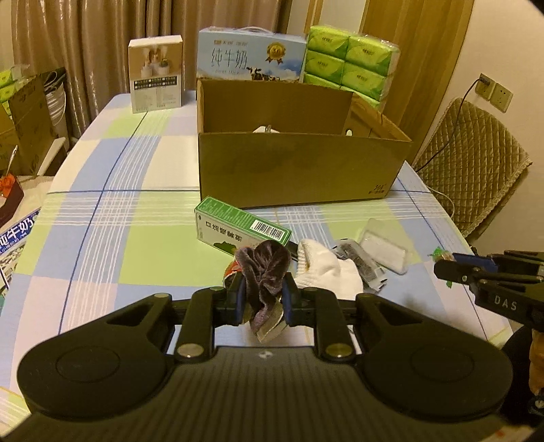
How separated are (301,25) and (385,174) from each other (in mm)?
1040

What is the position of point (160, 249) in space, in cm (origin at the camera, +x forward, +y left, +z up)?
(31.0, 13.7, -4.3)

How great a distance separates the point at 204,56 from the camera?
542 millimetres

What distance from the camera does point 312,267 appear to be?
10.32 inches

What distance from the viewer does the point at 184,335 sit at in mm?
67

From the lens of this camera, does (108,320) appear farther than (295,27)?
No

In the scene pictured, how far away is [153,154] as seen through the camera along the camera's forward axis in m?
0.446

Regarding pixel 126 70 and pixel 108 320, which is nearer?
pixel 108 320

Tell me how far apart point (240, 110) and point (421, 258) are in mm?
431

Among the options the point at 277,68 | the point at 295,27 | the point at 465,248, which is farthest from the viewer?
the point at 295,27

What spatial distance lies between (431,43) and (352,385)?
108.1cm

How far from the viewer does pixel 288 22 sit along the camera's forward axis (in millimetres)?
1140

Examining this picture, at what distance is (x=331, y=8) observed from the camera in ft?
2.360

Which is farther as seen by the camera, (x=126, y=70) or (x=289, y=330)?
(x=126, y=70)

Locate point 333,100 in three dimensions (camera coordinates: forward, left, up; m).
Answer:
(0.495, -0.145, 0.251)

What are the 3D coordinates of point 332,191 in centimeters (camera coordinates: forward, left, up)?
(39.8, -10.5, 4.0)

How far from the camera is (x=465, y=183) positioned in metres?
0.716

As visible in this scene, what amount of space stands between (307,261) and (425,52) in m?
0.944

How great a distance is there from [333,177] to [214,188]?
17.7cm

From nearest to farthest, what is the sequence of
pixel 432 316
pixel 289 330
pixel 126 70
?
pixel 289 330 < pixel 432 316 < pixel 126 70

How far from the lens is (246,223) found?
288mm

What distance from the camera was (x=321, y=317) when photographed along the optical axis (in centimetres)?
8.0

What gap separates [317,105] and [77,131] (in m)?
1.627
